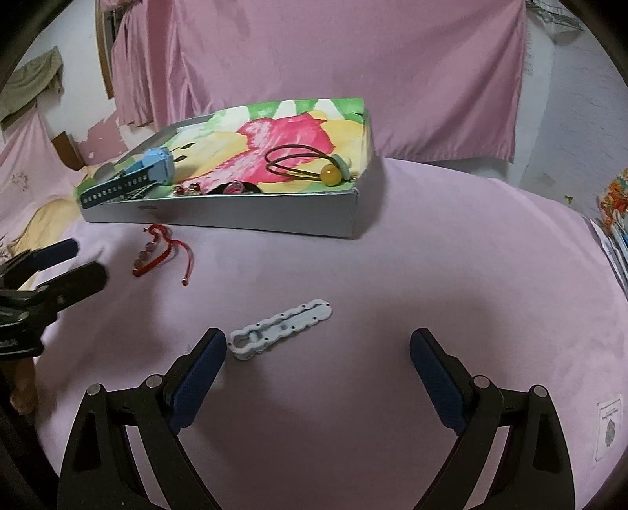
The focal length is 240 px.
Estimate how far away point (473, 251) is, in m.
0.15
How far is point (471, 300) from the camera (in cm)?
12.7
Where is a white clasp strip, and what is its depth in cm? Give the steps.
Position in the image: (281, 327)
Edges: (274, 314), (284, 338)
Span in the image = √((284 − 274)² + (338 − 314)²) = 26 px
Actual span ≈ 1.4 cm
Depth = focal length × actual span / span in the image = 240 × 1.4 / 26 = 12.9 cm
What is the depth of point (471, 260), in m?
0.15
